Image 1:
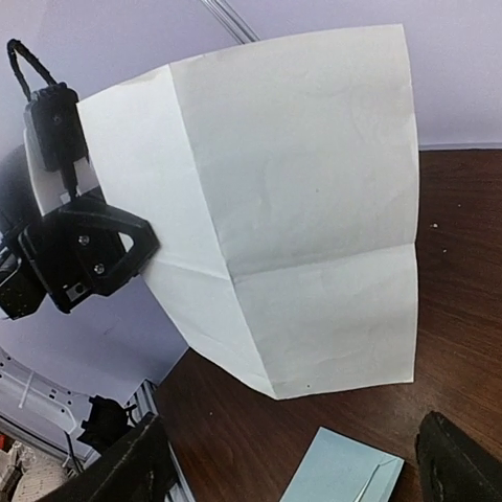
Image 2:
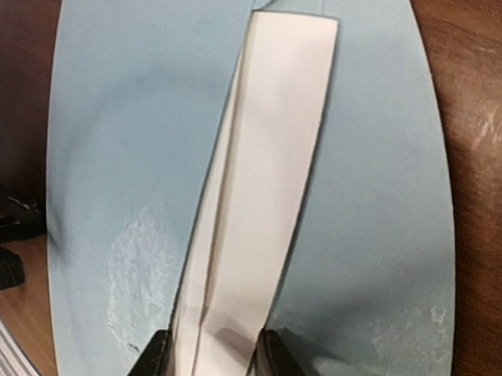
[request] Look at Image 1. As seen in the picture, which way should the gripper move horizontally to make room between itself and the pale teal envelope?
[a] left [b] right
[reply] a
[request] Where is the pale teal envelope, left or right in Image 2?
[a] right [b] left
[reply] b
